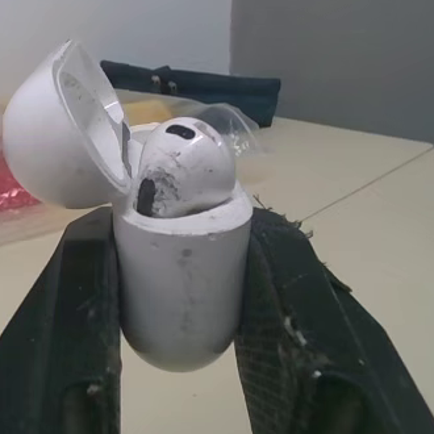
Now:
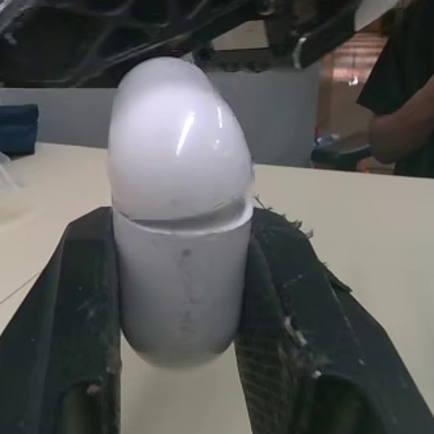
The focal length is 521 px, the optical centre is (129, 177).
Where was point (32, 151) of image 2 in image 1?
[269, 124]
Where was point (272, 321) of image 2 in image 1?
on the gripper
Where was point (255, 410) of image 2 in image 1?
on the gripper
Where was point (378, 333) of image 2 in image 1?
on the gripper
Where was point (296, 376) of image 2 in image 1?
on the gripper
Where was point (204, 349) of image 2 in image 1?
on the gripper
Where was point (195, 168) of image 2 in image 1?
moved
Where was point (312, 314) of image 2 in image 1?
on the gripper
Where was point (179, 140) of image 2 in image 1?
moved
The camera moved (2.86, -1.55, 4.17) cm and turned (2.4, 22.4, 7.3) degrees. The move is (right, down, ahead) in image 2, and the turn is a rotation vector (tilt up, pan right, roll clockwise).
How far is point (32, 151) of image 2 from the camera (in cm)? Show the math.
Same point in image 1: (269, 124)
Lens distortion: small
With the camera's turn undone = (269, 124) rotated by (-2.4, -22.4, -7.3) degrees = (56, 143)
Parallax in x = 56 - 32 = 24 px
Pixels from centre = 56 - 129 = -73 px
Depth = (focal length · move right - pixels from centre · move ahead) / parallax = (521 · 2.86 - (-73) · 4.17) / 24 = (1490.06 - (-304.41)) / 24 = 1794.47 / 24 = 74.8 cm
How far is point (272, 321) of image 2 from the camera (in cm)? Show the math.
Same point in image 1: it moves with the camera, so can't triangulate
Depth by eye ≈ 6.4 cm
